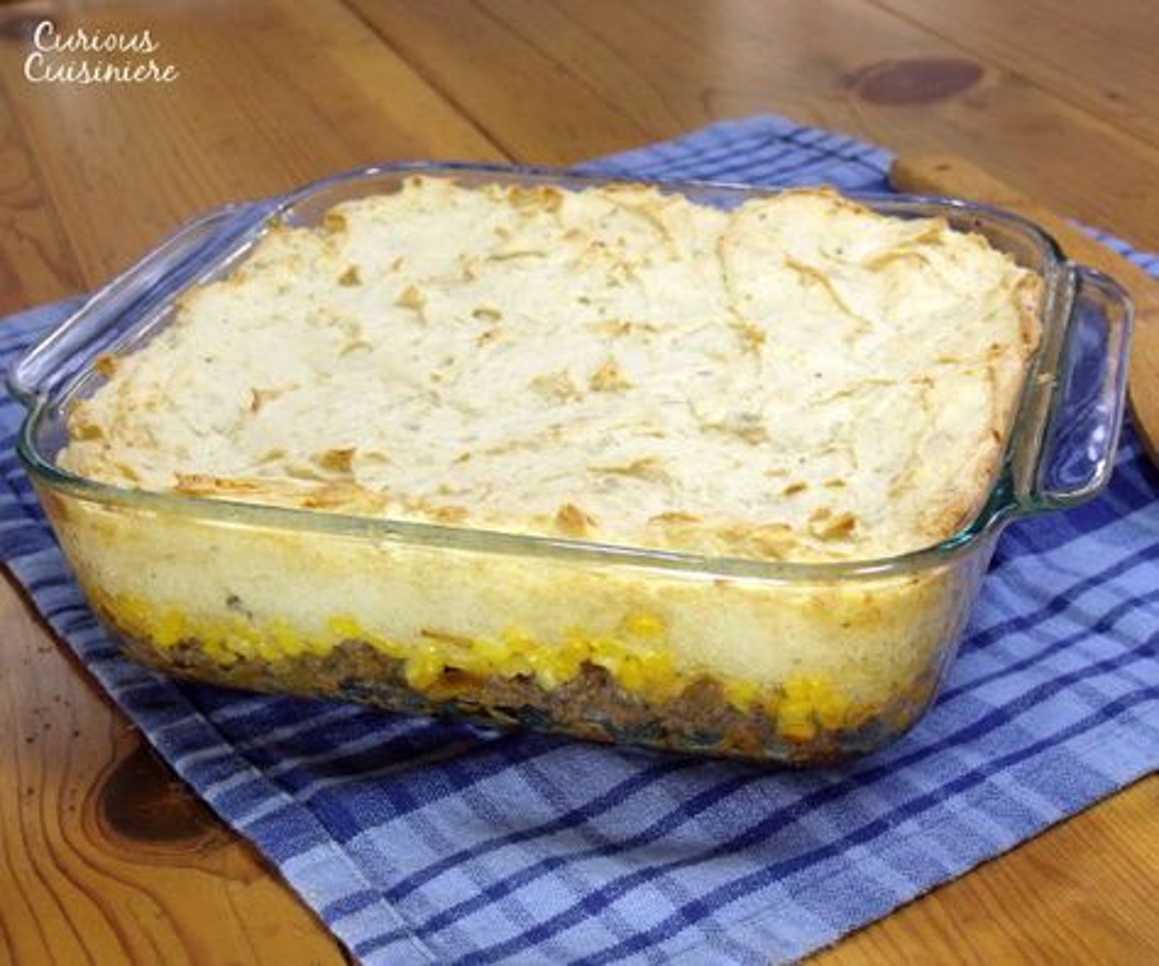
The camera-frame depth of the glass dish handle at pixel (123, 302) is 628 mm.
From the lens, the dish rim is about 501 mm away.
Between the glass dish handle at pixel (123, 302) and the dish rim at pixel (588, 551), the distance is 178 mm.
